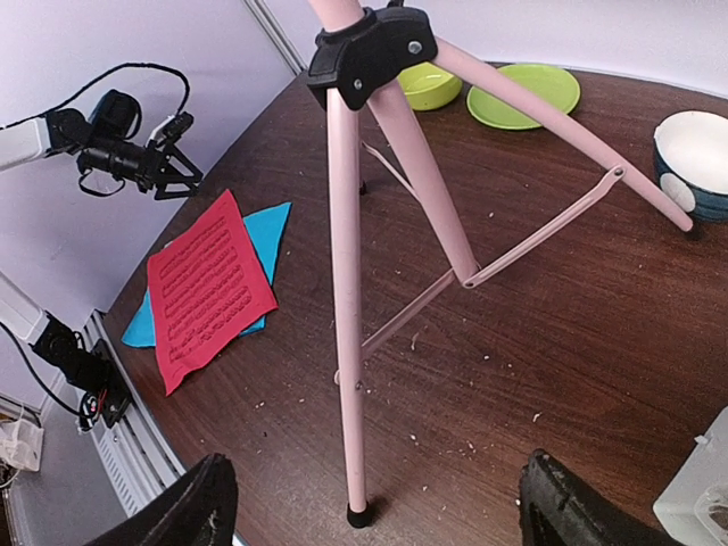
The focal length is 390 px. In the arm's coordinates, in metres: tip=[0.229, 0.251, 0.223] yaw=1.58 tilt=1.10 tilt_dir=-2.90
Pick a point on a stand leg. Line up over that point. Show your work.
Stand leg: pixel (342, 120)
Going straight down, the gripper lands at: (491, 495)
Offset right in the picture ≈ -0.002 m
Offset up in the picture ≈ 0.129 m
Picture right, in the arm's axes = (cos(yaw), sin(yaw)) = (cos(1.58), sin(1.58)) = (-0.009, 1.000)
Picture up, in the arm's axes = (-sin(yaw), cos(yaw)) = (-1.000, -0.009)
Move = offset right * picture right + offset up * picture up = -0.002 * (-0.009, 1.000) + 0.129 * (-1.000, -0.009) = (-0.129, -0.003) m
Target = tip + move = (0.229, 0.251) + (-0.129, -0.003) = (0.100, 0.248) m
Length of the move = sqrt((-0.129)^2 + (-0.003)^2) = 0.129 m
Lined up before moving (within 0.02 m)? 0.129 >= 0.02, so no
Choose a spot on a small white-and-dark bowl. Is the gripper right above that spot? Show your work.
Small white-and-dark bowl: pixel (691, 139)
Going straight down, the gripper lands at: (491, 495)
Offset right in the picture ≈ 0.268 m
Offset up in the picture ≈ 0.250 m
Picture right, in the arm's axes = (cos(yaw), sin(yaw)) = (cos(1.58), sin(1.58)) = (-0.009, 1.000)
Picture up, in the arm's axes = (-sin(yaw), cos(yaw)) = (-1.000, -0.009)
Move = offset right * picture right + offset up * picture up = 0.268 * (-0.009, 1.000) + 0.250 * (-1.000, -0.009) = (-0.252, 0.266) m
Target = tip + move = (0.229, 0.251) + (-0.252, 0.266) = (-0.023, 0.517) m
Length of the move = sqrt((-0.252)^2 + 0.266^2) = 0.366 m
Lined up (within 0.02 m)? 0.366 >= 0.02, so no
